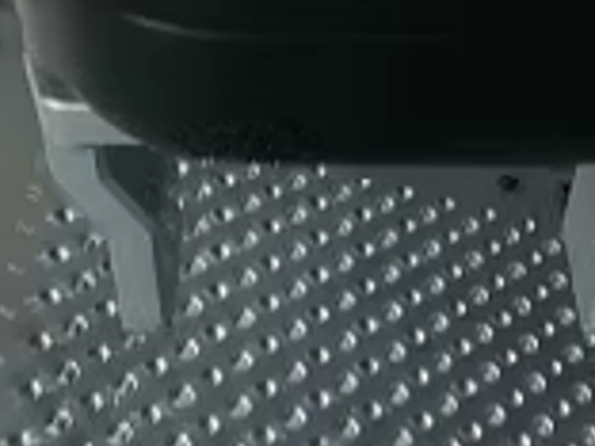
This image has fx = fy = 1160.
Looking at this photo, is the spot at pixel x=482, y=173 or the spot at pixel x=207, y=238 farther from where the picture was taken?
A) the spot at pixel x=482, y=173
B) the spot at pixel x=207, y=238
A
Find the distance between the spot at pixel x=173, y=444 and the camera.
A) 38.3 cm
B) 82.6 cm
A
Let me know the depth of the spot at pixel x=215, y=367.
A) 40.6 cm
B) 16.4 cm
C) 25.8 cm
A
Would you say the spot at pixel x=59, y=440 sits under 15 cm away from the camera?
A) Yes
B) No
B
